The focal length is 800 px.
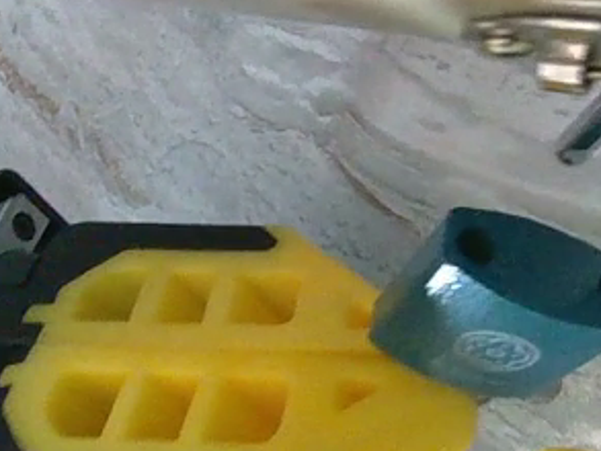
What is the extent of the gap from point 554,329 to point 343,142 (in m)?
0.101

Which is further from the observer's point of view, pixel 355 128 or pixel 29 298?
pixel 355 128

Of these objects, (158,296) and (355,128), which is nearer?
(158,296)

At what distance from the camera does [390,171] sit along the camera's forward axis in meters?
0.171

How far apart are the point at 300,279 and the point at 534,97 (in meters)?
0.057

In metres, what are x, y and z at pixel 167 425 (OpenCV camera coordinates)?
(-0.018, 0.028, 0.115)

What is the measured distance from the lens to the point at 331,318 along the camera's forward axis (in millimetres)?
118

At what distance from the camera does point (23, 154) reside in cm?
28.8

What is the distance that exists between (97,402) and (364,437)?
41 millimetres

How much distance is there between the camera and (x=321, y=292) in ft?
0.402

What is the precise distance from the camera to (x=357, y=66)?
0.174 m

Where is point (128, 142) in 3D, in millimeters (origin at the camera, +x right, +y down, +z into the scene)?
(-50, -25, 241)

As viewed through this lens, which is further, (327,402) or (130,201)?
(130,201)

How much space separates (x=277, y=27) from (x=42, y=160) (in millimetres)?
123

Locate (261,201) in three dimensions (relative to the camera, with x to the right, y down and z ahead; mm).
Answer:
(-9, -6, 203)

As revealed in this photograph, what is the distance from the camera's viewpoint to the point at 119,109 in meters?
0.241

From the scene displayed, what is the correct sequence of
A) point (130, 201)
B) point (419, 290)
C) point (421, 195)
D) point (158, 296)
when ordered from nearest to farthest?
point (419, 290), point (158, 296), point (421, 195), point (130, 201)

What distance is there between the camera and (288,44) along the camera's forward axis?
18.8cm

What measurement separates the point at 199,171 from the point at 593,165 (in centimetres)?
11.3

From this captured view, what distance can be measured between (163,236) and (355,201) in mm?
55

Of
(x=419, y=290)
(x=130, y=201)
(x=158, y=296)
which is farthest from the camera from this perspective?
(x=130, y=201)

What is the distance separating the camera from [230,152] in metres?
0.209

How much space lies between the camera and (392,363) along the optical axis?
0.112 metres
